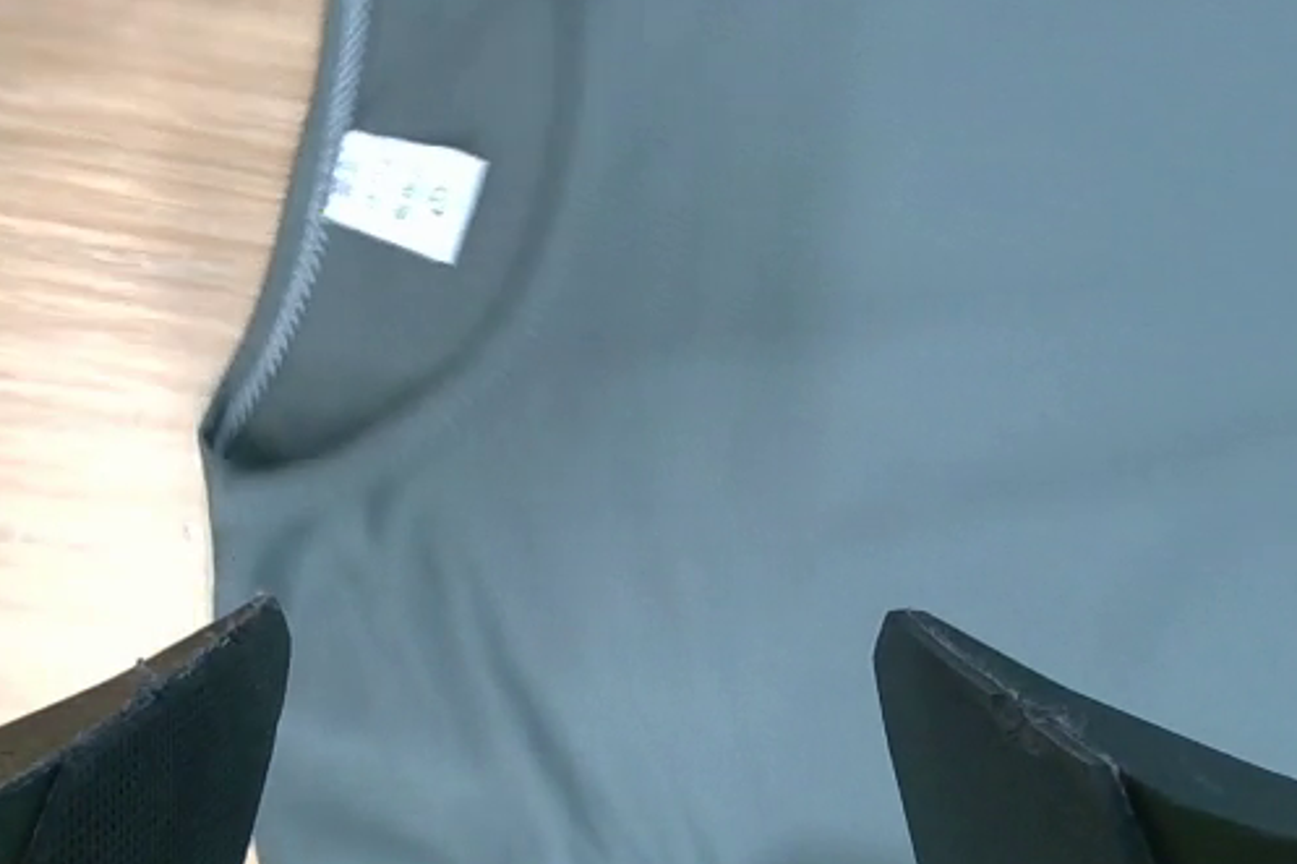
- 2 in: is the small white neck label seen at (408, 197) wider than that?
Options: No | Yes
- No
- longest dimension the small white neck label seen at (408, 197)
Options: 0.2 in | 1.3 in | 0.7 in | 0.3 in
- 1.3 in
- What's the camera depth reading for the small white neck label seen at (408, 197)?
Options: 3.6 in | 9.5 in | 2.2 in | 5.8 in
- 9.5 in
